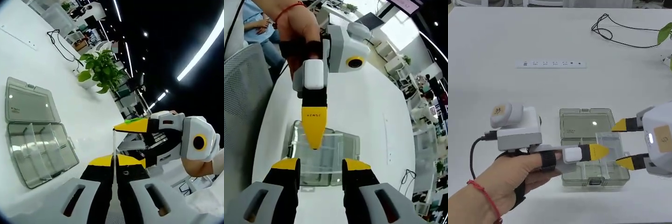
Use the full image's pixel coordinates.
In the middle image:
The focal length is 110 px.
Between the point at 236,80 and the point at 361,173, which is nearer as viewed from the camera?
the point at 361,173

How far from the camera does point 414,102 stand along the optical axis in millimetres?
1720

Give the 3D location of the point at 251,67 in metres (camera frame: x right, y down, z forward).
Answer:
(-0.182, -0.100, 0.170)

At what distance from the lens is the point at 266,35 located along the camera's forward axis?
561 mm

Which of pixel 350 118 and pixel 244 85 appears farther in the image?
pixel 350 118

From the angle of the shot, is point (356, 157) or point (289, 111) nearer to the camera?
point (289, 111)

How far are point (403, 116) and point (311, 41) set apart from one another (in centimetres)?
94.5

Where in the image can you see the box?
[326,172]

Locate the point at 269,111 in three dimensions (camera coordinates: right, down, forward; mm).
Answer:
(-178, -2, 256)

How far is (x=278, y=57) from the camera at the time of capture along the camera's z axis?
65.4 centimetres

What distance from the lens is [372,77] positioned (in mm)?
702

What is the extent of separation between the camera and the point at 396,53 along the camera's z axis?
11.051 ft

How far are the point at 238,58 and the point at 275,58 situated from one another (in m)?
0.649

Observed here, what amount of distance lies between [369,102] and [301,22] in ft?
1.619

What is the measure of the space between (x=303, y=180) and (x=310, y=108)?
0.745 feet

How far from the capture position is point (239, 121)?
0.175 meters

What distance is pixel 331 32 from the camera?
118 mm

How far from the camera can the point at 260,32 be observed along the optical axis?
0.507 metres
